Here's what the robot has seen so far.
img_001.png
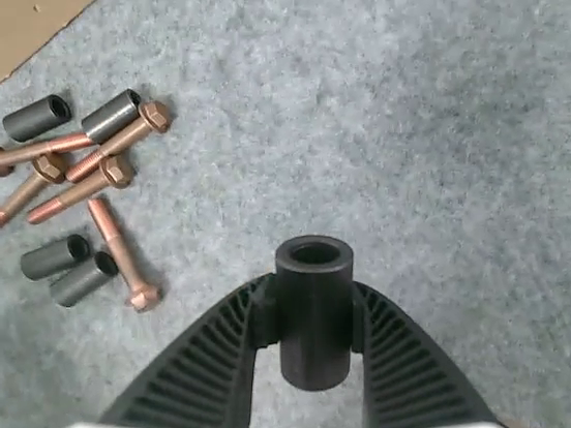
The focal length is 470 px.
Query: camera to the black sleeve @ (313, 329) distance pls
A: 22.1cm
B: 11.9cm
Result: B
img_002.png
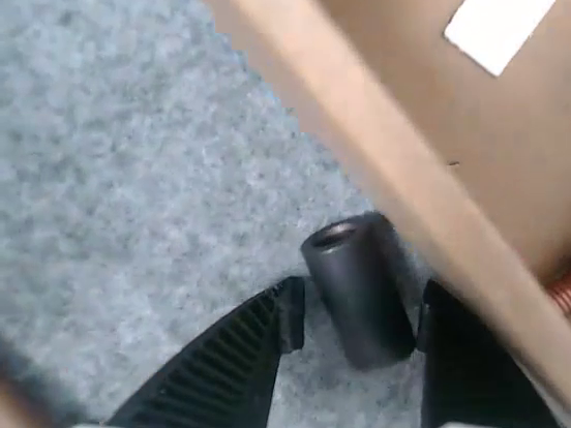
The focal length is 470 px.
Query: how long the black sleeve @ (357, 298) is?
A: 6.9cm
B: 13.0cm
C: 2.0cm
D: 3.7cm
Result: D
